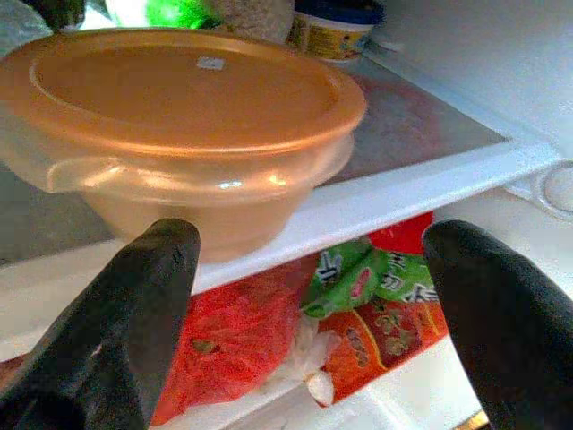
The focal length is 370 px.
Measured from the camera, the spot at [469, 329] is 8.1 cm away.
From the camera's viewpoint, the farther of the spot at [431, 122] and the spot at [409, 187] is the spot at [431, 122].
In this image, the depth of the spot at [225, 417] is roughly 29.7 cm.
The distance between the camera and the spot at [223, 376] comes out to 26.6 cm.
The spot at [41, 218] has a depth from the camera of 15.3 cm.
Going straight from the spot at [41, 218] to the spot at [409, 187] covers 19.3 cm.
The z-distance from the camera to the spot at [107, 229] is 15.1 cm.
